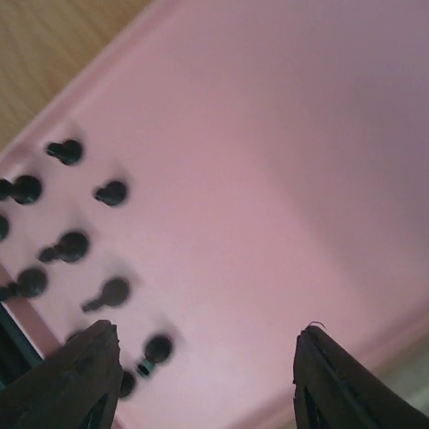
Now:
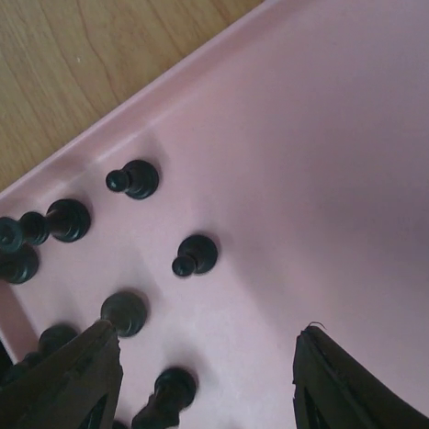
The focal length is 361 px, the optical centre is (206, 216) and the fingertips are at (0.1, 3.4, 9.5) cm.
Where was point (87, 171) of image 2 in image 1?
[34, 154]
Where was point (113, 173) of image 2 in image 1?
[51, 145]
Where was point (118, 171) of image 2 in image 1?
[55, 144]
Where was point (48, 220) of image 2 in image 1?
[13, 187]
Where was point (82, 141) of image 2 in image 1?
[27, 133]
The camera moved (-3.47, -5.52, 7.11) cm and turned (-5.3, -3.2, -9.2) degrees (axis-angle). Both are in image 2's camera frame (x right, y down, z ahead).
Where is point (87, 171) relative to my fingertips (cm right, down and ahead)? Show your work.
In image 1: (34, 154)
Lens distortion: small
Corrected for the turn = (34, 154) rotated by (5.3, 3.2, 9.2) degrees = (69, 96)
Shift in y = 96 - 171 = -75 px
Pixels from centre = 96 - 216 = -120 px
Depth = (focal length * move down - pixels from centre * move ahead) / shift = (361 * (-5.52) - (-120) * 7.11) / (-75) = (-1992.72 - (-853.2)) / (-75) = -1139.52 / (-75) = 15.2 cm
Right of the camera = (x - centre x) * depth / focal length = (87 - 206) * 15.2 / 361 = -5.0 cm
Down from the camera = (y - centre y) * depth / focal length = (171 - 216) * 15.2 / 361 = -1.9 cm
From the fingertips = (right, down, depth) - fingertips = (-5.0, -1.9, 15.2) - (0.1, 3.4, 9.5) = (-5.1, -5.3, 5.7) cm
Would the fingertips close on that exact spot? no
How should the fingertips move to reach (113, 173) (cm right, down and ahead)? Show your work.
In image 1: (51, 145)
Lens distortion: small
Corrected for the turn = (51, 145) rotated by (5.3, 3.2, 9.2) degrees = (87, 89)
Shift in y = 89 - 173 = -84 px
Pixels from centre = 89 - 216 = -127 px
Depth = (focal length * move down - pixels from centre * move ahead) / shift = (361 * (-5.52) - (-127) * 7.11) / (-84) = (-1992.72 - (-902.97)) / (-84) = -1089.75 / (-84) = 13.0 cm
Right of the camera = (x - centre x) * depth / focal length = (113 - 206) * 13.0 / 361 = -3.3 cm
Down from the camera = (y - centre y) * depth / focal length = (173 - 216) * 13.0 / 361 = -1.5 cm
From the fingertips = (right, down, depth) - fingertips = (-3.3, -1.5, 13.0) - (0.1, 3.4, 9.5) = (-3.4, -4.9, 3.5) cm
Would the fingertips close on that exact spot? no
